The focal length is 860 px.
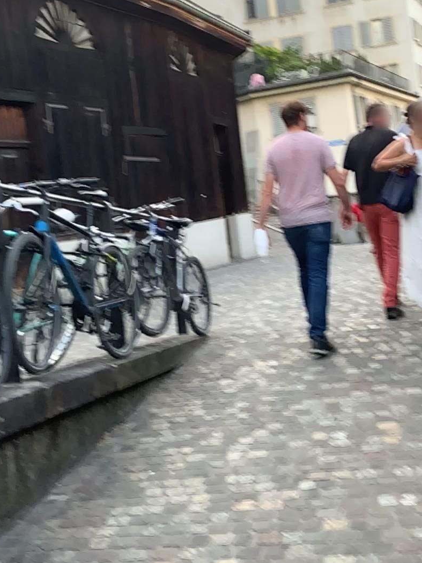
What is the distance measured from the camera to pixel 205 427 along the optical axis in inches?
190

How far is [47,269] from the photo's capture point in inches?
188

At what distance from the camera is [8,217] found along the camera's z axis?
4.30m

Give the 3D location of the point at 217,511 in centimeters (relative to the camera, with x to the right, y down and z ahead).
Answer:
(3, 95, 371)

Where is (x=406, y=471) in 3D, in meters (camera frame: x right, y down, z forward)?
(0.86, 0.83, 3.83)

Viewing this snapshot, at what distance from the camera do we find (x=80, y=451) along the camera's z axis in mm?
4637

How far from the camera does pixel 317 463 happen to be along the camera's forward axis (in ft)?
13.4

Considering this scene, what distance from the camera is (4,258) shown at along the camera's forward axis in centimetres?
422

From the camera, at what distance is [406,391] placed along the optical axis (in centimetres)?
498

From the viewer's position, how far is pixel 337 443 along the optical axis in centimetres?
430

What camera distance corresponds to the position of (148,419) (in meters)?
5.08
